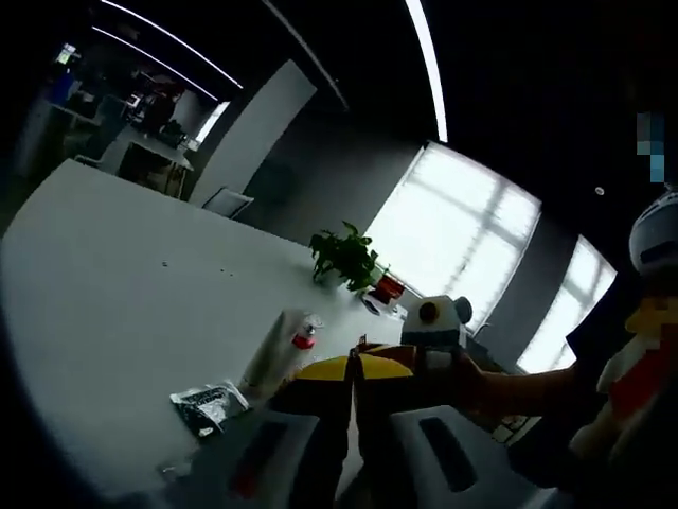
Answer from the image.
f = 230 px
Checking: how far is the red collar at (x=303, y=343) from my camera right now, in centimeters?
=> 32.9cm.
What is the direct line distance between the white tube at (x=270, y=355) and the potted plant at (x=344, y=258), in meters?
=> 0.824m.
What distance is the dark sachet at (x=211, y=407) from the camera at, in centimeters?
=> 22.0cm.
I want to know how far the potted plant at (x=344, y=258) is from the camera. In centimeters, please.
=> 108.7cm.
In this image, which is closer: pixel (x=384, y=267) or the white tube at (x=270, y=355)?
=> The white tube at (x=270, y=355).
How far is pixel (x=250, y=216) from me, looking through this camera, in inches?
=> 136.1in.
